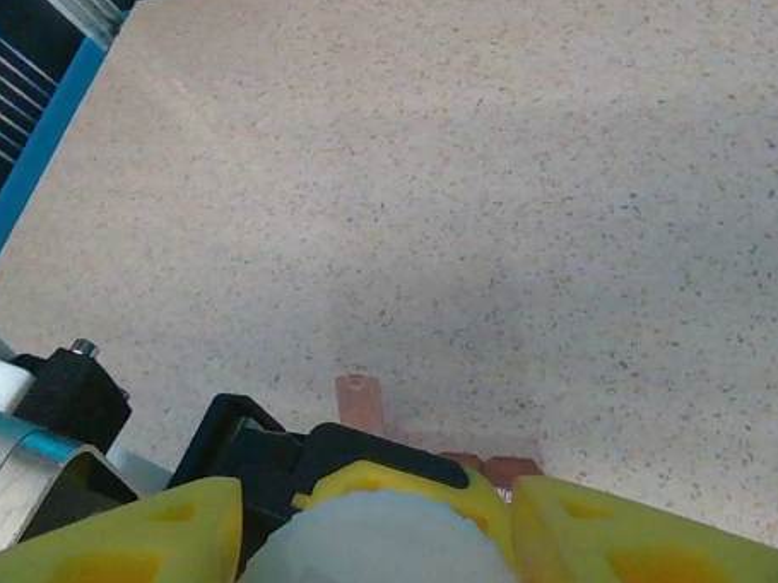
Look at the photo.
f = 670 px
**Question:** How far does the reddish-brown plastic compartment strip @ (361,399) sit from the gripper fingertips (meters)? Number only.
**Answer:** 0.28

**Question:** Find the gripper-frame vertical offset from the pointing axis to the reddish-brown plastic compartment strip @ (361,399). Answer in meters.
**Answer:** down: 0.16

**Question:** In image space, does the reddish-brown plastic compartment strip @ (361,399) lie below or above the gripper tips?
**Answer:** above

